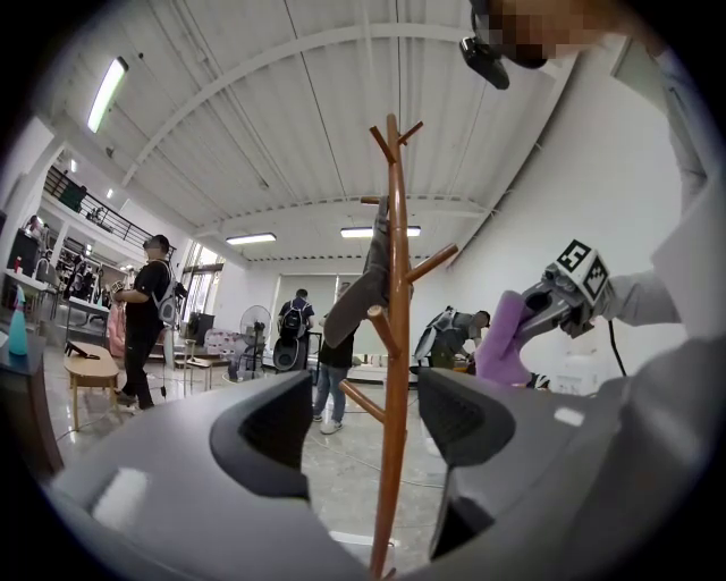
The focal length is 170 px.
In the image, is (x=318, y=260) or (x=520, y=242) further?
(x=318, y=260)

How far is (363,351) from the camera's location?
3.73 meters

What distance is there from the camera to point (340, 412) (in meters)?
1.51

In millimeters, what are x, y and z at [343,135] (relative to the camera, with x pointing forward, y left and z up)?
(1363, 227, 1526)

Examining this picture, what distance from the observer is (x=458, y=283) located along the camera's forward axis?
11.055ft

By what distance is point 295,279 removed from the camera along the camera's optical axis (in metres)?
4.13

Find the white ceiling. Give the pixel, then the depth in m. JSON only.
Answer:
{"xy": [284, 136], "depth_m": 1.316}

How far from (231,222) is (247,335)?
7.039 feet

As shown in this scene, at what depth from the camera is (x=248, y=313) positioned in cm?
292.9

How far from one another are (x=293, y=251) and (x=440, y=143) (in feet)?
11.68

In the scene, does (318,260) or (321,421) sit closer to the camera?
(321,421)

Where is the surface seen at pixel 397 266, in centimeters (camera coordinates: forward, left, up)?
(26.7, -5.0, 3.5)

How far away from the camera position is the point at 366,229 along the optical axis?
235.2 cm

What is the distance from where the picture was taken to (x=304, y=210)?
236.0 cm

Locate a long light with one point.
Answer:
(110, 93)

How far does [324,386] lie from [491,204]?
299.0cm

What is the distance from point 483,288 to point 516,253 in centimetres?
87.5

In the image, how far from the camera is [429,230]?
2.88 meters

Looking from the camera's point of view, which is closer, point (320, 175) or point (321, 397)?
point (321, 397)
